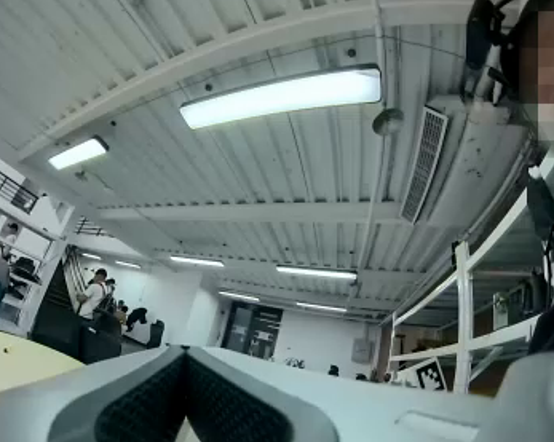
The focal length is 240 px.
Q1. Tell me how far into the scene the point at (267, 230) sits, measured from the camera. (Unit: feet) No need to be exact.
A1. 12

Q2. Tell me how far into the scene the point at (179, 168) sits, measured from the camera. (Unit: feet) No need to be exact.
A2. 9

Q3. Say the depth of the point at (24, 109). (Unit: feet) No need to be exact.
A3. 5

Q4. depth from camera for the point at (205, 138)
(Unit: feet) No need to be exact.
A4. 7

Q5. What is the depth value of the point at (174, 211)? (Unit: feet) No need to be exact.
A5. 11

Q6. Is the point at (288, 321) further away from the camera than the point at (184, 71)? Return a boolean.
A6. true

